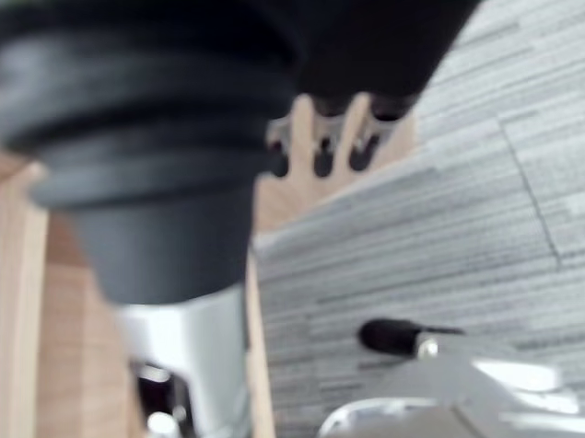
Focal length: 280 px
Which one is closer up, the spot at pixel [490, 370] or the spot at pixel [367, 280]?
the spot at pixel [490, 370]

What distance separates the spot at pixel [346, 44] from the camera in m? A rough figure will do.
roughly 0.06m

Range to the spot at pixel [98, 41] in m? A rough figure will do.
roughly 0.04m

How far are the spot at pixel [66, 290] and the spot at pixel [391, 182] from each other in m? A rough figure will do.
roughly 0.70m

